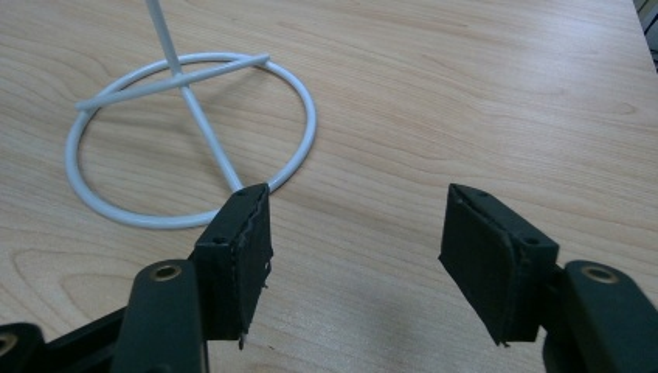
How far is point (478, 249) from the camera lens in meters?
0.083

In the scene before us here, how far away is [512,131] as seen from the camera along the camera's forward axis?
19.9cm

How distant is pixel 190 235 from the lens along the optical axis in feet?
0.501

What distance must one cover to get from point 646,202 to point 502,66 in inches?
4.79

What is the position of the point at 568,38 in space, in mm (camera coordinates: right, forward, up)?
(189, 263, 116)

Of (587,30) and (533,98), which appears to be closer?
(533,98)

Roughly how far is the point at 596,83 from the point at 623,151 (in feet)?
0.212

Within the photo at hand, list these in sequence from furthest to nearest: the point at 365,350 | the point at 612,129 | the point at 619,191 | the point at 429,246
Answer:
the point at 612,129 → the point at 619,191 → the point at 429,246 → the point at 365,350

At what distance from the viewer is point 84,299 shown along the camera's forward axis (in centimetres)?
13.5

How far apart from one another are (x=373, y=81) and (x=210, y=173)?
0.121 metres

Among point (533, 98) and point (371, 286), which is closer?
point (371, 286)

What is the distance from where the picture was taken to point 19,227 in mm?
153

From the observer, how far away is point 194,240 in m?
0.151

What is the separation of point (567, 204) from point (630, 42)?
0.622 feet

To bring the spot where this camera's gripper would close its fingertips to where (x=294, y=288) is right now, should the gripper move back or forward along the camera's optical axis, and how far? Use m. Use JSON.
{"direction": "forward", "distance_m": 0.028}

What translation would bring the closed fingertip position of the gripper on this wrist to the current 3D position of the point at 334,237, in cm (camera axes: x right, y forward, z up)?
(-0.6, 4.2, -1.7)

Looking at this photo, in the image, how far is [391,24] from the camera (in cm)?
26.8

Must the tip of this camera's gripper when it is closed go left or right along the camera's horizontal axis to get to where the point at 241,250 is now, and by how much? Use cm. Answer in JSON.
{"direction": "left", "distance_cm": 2.7}

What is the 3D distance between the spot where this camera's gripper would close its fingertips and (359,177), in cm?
6.4

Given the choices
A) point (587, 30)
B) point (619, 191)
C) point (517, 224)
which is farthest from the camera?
point (587, 30)

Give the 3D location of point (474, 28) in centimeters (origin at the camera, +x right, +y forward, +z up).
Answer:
(11.6, 26.7, 12.5)

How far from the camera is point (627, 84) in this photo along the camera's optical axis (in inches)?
9.02

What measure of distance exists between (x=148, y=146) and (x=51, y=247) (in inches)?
2.57

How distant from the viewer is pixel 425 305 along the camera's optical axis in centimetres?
13.7

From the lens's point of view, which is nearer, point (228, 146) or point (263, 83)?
point (228, 146)

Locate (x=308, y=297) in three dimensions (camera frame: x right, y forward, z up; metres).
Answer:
(-0.008, 0.138, -0.046)

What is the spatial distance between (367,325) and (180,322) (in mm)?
95
